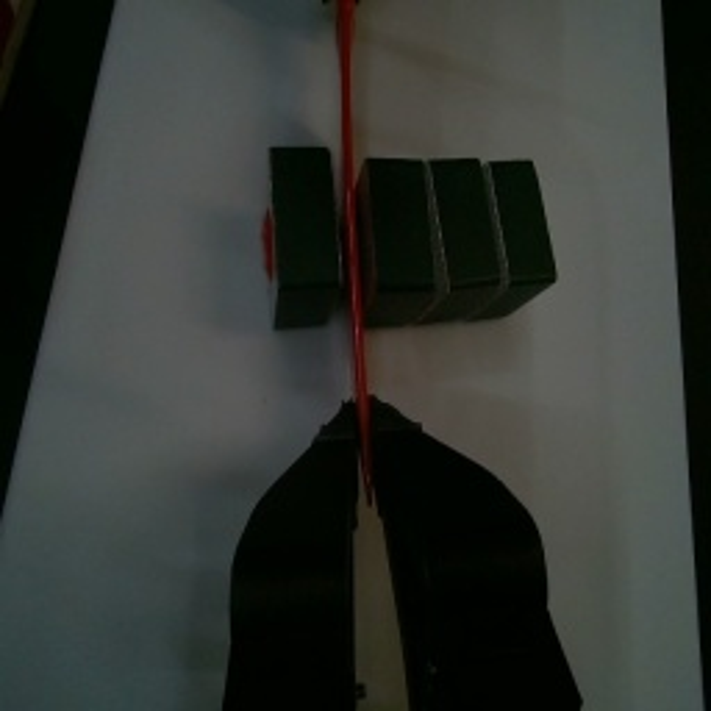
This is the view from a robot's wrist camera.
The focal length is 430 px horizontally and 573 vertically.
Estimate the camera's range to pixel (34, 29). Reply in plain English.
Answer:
The range from the camera to pixel (34, 29) is 0.152 meters.
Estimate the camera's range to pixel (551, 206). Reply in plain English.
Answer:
The range from the camera to pixel (551, 206) is 0.187 meters.
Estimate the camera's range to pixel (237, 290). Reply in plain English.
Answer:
The range from the camera to pixel (237, 290) is 0.154 meters.
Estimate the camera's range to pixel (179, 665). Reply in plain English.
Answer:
The range from the camera to pixel (179, 665) is 0.134 meters.
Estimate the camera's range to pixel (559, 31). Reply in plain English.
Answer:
The range from the camera to pixel (559, 31) is 0.201 meters.
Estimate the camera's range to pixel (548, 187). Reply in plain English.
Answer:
The range from the camera to pixel (548, 187) is 0.188 meters.
